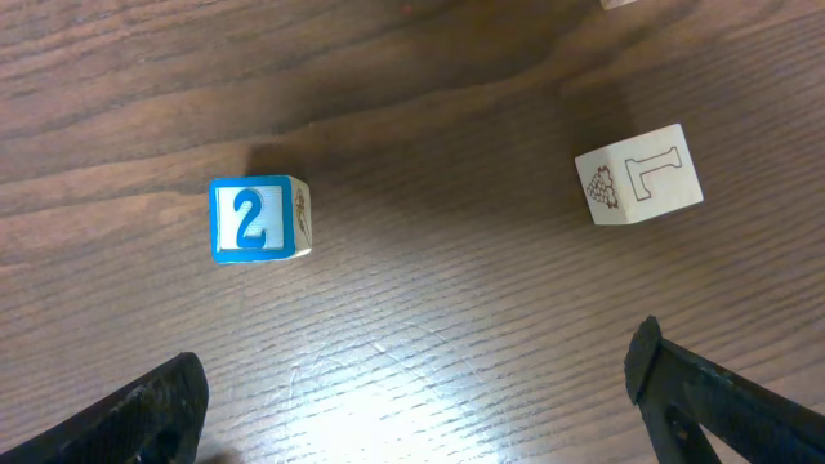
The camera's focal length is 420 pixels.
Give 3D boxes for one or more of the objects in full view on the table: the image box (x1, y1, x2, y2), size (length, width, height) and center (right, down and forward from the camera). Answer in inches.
1. blue and white block: [209, 175, 312, 264]; [1.3, 1.2, 1.2]; [-2.2, -0.2, 6.4] in
2. white wooden block: [575, 125, 704, 224]; [1.3, 1.2, 1.2]; [3.4, -0.8, 6.6] in

